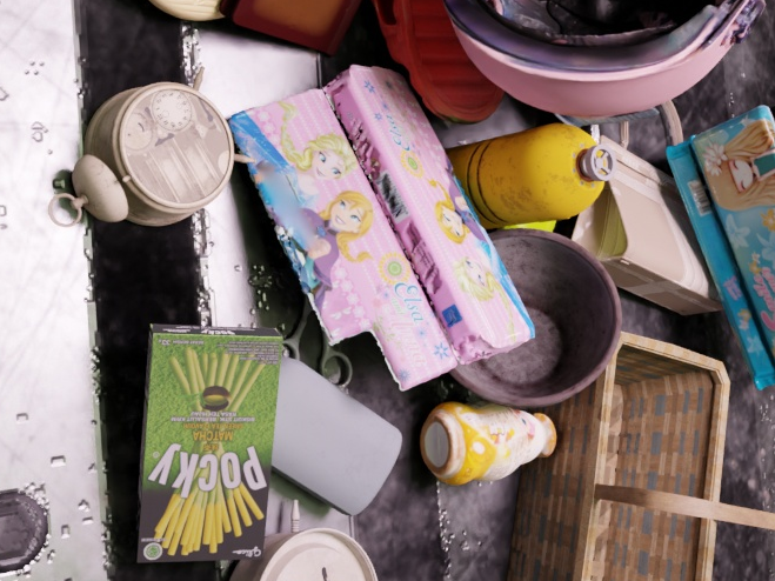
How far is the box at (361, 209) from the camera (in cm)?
75.4
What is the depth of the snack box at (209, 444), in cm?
68.5
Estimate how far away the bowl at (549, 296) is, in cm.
83.6
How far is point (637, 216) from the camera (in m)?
0.937
